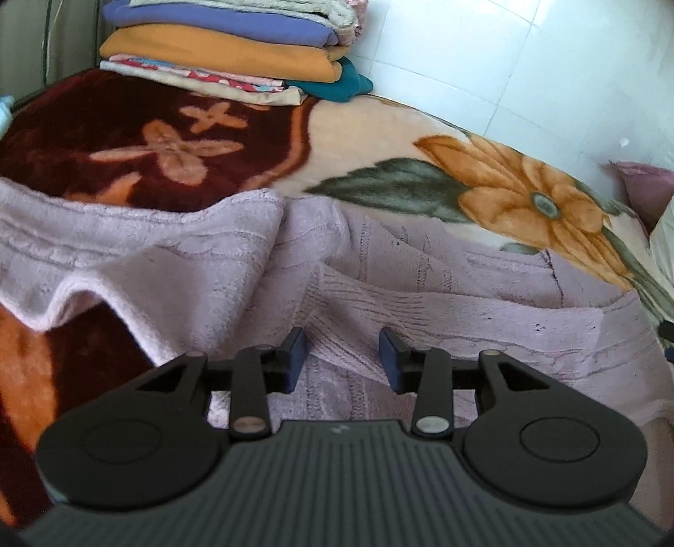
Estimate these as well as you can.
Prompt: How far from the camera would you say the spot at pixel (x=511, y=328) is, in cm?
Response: 19.2

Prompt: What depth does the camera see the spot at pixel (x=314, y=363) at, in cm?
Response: 15.9

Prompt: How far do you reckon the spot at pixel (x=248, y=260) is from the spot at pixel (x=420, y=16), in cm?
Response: 69.4

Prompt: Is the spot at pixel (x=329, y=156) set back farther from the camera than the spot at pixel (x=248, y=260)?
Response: yes

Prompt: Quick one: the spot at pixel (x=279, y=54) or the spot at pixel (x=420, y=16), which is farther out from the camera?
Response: spot at pixel (x=420, y=16)

